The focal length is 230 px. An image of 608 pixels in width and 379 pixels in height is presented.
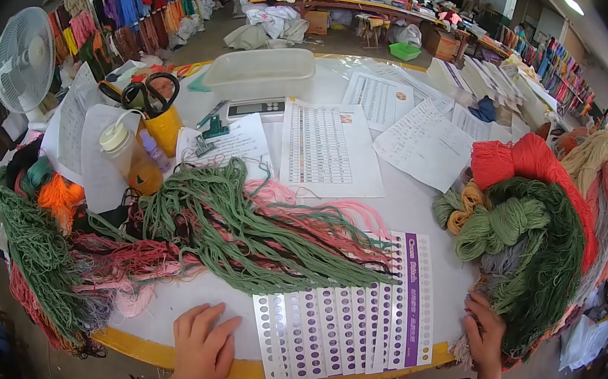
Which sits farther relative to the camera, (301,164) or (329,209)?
(301,164)

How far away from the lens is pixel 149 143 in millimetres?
400

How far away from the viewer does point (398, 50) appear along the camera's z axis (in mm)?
2346

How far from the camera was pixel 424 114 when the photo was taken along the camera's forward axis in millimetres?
570

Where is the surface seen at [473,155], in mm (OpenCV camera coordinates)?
(306, -64, 331)

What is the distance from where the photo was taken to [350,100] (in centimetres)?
61.3

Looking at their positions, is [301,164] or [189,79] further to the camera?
[189,79]

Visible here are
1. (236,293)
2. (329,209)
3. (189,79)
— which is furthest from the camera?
(189,79)

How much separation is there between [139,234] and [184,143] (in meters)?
0.232

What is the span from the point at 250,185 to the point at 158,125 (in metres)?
0.247

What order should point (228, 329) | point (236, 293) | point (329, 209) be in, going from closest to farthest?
point (228, 329), point (236, 293), point (329, 209)

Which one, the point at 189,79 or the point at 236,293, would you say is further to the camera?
the point at 189,79

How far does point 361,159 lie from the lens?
1.594ft

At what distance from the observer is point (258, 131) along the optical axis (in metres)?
0.507

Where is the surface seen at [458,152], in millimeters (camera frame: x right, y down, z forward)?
(404, -102, 501)

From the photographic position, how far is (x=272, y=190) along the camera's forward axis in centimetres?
42.4

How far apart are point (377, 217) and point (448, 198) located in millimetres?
157

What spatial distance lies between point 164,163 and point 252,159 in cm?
20.9

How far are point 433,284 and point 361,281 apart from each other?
0.141 m

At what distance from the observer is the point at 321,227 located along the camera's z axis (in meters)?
0.392

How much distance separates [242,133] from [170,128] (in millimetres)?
170

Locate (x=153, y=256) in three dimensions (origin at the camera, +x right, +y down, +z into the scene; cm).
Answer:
(-26.2, 11.3, 32.8)

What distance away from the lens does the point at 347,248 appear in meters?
0.368
